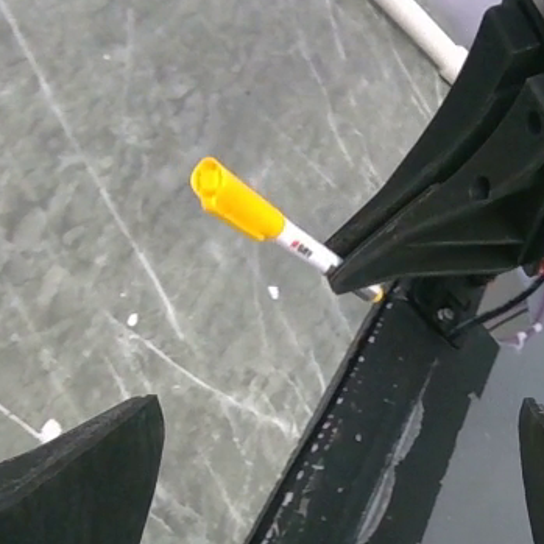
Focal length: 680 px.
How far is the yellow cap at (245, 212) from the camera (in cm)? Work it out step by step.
Physical span ≈ 3.5 cm
Edge pixels: (194, 171), (275, 237)
Span in pixels = √((275 − 194)² + (237 − 171)²) = 104 px
Distance = focal length × physical span ÷ span in pixels = 680 × 3.5 ÷ 104 = 22.9 cm
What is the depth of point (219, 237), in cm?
44.7
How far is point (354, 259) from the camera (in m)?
0.27
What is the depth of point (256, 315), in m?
0.45
